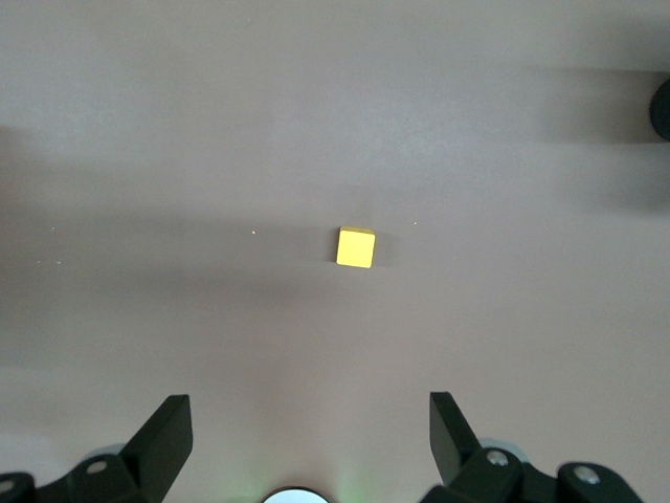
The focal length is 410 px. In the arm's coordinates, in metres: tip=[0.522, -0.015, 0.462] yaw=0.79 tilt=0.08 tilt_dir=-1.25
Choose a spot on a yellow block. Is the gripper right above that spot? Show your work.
Yellow block: pixel (357, 241)
Where the gripper would land: (337, 236)
Gap right in the picture ≈ 0.028 m
Gap up in the picture ≈ 0.000 m
Picture right, in the arm's axes = (cos(yaw), sin(yaw)) = (cos(0.79), sin(0.79)) = (0.704, 0.710)
Picture up, in the arm's axes = (-sin(yaw), cos(yaw)) = (-0.710, 0.704)
Move = gap right × picture right + gap up × picture up = 0.028 × (0.704, 0.710) + 0.000 × (-0.710, 0.704) = (0.020, 0.020) m
Target = tip + move = (0.522, -0.015) + (0.020, 0.020) = (0.542, 0.005) m
Length of the move = √(0.020² + 0.020²) = 0.028 m
Lined up (within 0.02 m)? 0.028 ≥ 0.02, so no
